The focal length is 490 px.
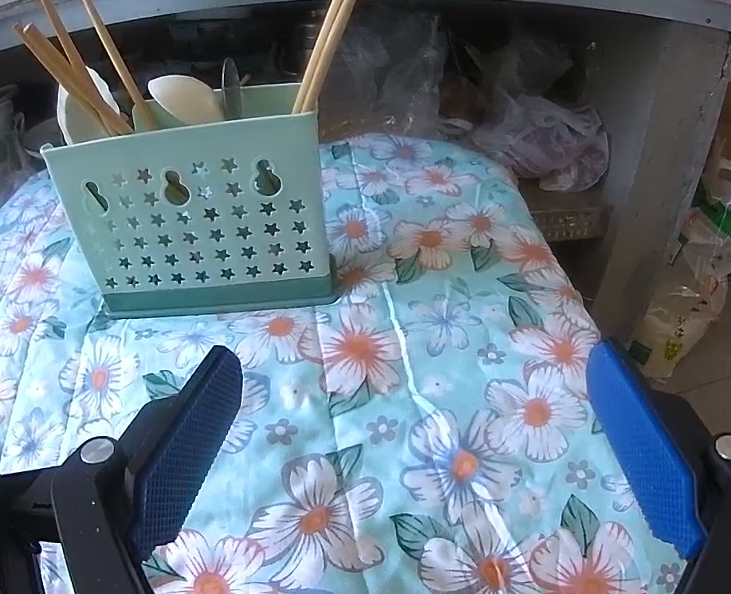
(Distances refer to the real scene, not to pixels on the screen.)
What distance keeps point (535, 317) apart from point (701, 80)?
45.8 cm

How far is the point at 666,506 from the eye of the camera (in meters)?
0.066

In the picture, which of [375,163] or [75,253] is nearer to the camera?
[75,253]

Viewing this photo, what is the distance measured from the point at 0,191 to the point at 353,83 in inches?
24.22

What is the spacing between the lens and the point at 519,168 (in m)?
0.679

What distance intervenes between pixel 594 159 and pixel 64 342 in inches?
27.62

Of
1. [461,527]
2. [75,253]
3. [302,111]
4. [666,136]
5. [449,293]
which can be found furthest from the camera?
[666,136]

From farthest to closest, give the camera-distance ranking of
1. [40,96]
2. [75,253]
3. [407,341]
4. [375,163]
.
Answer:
[40,96]
[375,163]
[75,253]
[407,341]

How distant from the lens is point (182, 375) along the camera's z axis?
295 mm

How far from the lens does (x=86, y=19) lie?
38.6cm

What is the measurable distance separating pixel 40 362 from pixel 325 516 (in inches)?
9.30

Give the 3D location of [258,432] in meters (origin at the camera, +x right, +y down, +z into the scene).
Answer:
(-0.061, 0.079, 0.270)

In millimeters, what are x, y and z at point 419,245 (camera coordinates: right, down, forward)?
(43, -40, 384)

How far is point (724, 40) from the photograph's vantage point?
0.448 m

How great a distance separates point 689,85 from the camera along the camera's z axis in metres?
0.495

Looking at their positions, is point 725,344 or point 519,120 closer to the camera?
point 519,120

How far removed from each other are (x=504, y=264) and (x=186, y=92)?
268 millimetres

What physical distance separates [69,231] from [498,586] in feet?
1.496

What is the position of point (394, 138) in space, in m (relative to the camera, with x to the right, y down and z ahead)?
(0.032, -0.178, 0.533)

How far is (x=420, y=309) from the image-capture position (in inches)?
13.39

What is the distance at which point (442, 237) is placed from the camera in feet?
1.290

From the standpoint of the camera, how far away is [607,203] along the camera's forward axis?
670 millimetres

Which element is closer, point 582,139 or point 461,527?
point 461,527
